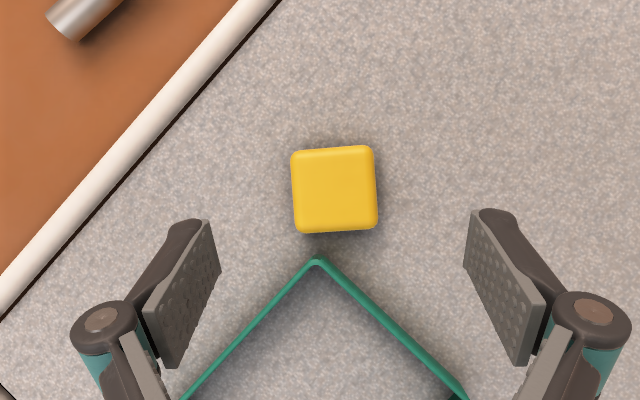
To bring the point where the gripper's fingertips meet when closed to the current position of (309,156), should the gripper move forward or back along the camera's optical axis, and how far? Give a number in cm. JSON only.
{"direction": "forward", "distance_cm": 7.5}

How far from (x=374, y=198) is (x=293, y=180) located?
4.7 centimetres

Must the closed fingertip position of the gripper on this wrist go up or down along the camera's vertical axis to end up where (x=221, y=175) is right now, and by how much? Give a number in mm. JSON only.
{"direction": "up", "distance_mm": 31}

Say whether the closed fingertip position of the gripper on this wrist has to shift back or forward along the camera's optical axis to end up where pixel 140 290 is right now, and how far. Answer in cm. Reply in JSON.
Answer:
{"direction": "back", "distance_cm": 3.3}

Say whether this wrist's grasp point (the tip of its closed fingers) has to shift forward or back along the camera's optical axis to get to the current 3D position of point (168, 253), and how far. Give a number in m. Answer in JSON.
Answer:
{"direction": "back", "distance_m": 0.019}

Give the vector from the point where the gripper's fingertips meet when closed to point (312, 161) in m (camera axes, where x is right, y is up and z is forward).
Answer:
(-0.011, 0.038, 0.074)

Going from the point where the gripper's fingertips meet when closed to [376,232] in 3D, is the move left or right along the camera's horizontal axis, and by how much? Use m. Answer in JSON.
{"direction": "right", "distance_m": 0.027}

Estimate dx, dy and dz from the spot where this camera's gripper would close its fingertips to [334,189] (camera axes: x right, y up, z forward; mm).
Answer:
(1, 22, 74)

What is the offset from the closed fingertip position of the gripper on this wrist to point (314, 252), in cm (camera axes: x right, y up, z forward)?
(-1.0, -1.6, 9.3)

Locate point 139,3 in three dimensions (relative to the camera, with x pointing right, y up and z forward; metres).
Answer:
(-0.118, 0.128, 0.245)

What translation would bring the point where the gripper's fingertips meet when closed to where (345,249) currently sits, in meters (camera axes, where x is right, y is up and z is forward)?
(0.009, -0.014, 0.092)

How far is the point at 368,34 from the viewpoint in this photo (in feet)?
0.734

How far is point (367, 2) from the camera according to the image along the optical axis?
0.224 meters

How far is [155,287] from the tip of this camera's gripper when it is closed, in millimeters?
61

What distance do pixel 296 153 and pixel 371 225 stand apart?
0.192ft

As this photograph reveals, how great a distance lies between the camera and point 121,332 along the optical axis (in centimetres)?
9.0

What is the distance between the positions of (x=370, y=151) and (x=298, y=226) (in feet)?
0.191

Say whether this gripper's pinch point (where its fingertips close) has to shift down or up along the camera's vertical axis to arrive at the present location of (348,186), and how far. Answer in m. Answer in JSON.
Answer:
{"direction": "up", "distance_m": 0.024}

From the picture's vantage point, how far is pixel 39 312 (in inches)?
9.56

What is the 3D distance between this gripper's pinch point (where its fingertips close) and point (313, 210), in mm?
76
